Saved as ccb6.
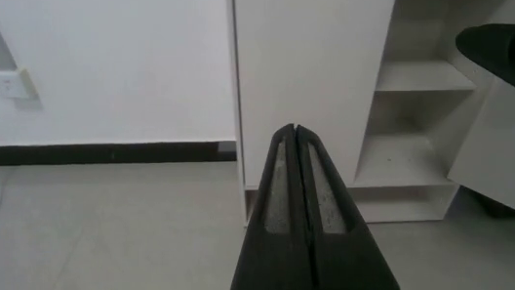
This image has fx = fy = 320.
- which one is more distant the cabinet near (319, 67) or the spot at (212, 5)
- The spot at (212, 5)
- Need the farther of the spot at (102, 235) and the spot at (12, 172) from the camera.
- The spot at (12, 172)
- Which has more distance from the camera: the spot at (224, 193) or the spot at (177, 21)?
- The spot at (224, 193)
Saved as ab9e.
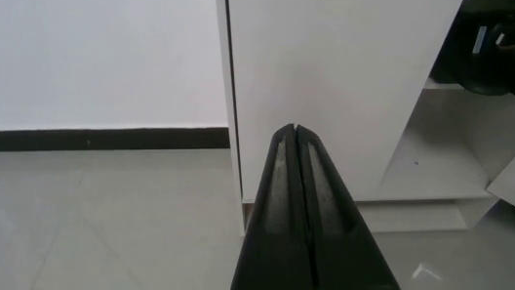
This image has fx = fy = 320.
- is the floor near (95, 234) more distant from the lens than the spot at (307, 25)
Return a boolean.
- True
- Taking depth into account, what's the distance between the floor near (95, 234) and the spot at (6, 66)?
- 0.428 meters
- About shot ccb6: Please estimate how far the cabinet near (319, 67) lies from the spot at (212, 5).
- 0.375 meters
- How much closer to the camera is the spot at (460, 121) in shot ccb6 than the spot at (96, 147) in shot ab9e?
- 0.136 meters
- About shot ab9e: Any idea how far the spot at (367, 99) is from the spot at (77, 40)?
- 0.615 meters
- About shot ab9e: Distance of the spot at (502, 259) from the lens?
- 0.707 meters
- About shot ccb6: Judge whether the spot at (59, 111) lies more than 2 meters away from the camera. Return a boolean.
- False
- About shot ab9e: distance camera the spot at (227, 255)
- 0.708 meters
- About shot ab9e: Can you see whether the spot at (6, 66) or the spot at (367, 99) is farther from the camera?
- The spot at (6, 66)
